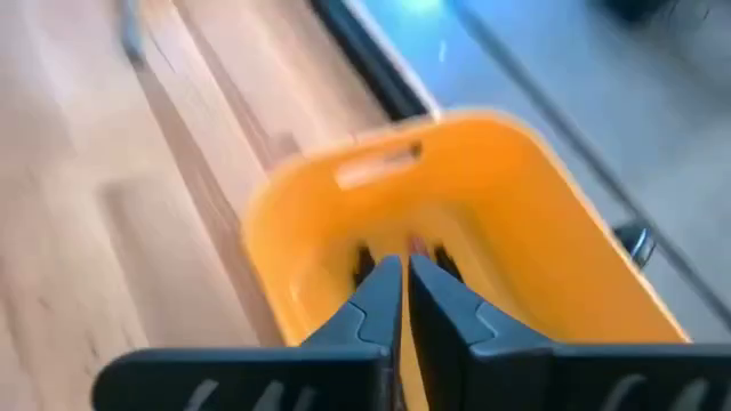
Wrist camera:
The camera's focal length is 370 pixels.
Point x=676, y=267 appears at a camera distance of 1411 mm.
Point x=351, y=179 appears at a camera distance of 177 mm.
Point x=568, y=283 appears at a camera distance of 191 mm.
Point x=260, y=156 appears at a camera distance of 231 mm.
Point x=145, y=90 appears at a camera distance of 233 mm.
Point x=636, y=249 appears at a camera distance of 209 mm.
